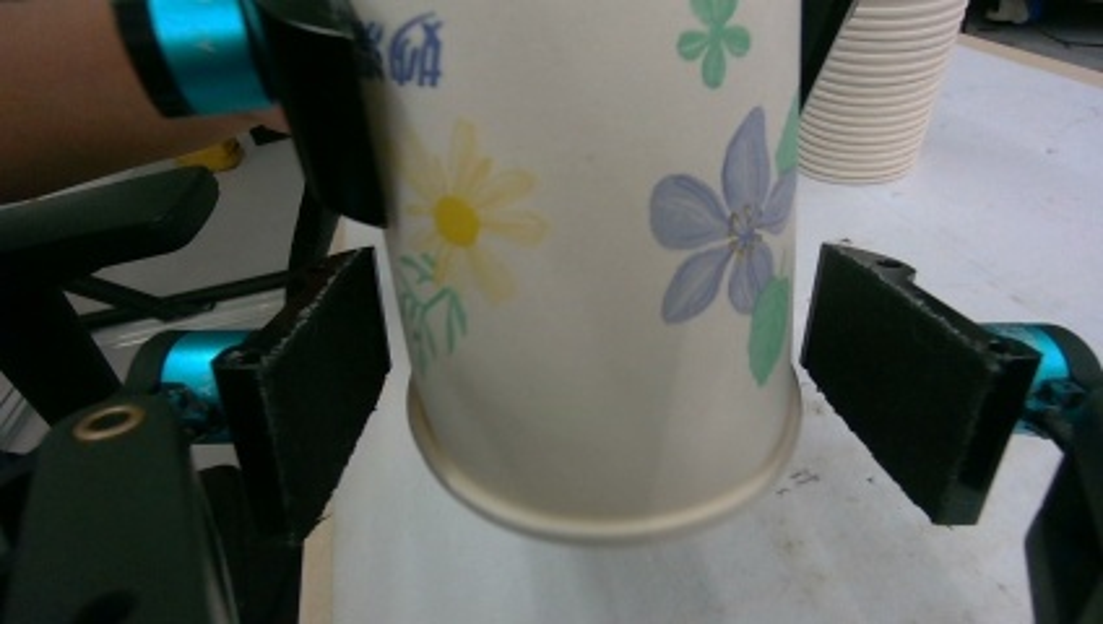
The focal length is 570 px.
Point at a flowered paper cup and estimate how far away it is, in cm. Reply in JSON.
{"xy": [586, 123], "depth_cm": 6.6}
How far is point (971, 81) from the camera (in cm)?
40.4
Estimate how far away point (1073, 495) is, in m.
0.062
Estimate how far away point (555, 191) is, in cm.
7.3
